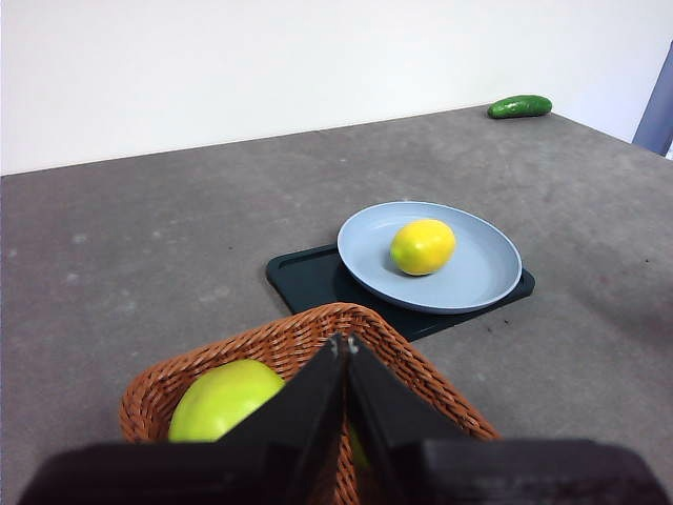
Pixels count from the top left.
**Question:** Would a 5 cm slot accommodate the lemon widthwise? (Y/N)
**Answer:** N

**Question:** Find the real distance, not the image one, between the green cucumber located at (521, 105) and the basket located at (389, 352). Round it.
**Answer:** 81 cm

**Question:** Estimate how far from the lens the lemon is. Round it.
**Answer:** 49 cm

